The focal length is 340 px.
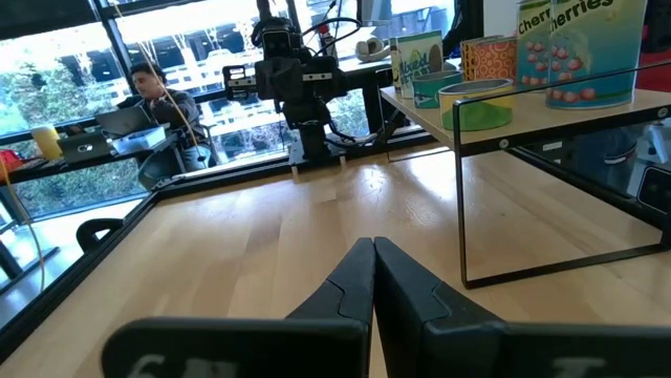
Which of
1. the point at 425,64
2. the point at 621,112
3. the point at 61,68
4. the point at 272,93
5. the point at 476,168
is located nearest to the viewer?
the point at 621,112

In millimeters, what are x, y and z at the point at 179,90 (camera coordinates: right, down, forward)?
(-1264, -807, 2687)

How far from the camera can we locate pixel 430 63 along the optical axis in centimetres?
48.6

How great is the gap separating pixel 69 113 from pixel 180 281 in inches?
148.41

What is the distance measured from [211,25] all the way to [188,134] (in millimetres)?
1227

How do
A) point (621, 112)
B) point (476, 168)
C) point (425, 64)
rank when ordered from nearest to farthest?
point (621, 112)
point (425, 64)
point (476, 168)

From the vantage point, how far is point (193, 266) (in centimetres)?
47.3

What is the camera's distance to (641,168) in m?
0.387

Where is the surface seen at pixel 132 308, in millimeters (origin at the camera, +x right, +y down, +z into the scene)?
(-250, 140, 408)

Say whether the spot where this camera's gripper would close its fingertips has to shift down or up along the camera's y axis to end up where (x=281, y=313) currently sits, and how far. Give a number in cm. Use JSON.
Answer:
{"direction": "down", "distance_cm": 10.6}

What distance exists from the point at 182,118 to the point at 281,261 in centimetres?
253.1

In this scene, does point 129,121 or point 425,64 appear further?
point 129,121

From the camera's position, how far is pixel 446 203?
50.6 cm

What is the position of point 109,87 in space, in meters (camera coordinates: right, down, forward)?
(-2.225, -1.016, 3.265)

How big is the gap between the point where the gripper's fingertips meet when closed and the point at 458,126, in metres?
0.201

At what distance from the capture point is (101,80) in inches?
127.53

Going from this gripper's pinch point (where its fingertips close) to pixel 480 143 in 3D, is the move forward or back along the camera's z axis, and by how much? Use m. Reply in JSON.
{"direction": "forward", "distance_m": 0.171}

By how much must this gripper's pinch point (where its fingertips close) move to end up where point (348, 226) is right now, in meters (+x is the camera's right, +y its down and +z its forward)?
(0.004, 0.030, 0.386)

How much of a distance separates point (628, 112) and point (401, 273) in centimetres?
31.4

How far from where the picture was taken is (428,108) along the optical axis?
42.8 centimetres

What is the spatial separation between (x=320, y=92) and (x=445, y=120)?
306mm

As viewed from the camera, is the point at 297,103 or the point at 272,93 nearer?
the point at 272,93

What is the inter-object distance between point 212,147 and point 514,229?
3.101m

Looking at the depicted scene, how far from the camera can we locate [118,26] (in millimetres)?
3190

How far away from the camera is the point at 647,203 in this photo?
378mm

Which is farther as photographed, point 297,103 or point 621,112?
point 297,103

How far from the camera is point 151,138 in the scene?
6.774ft
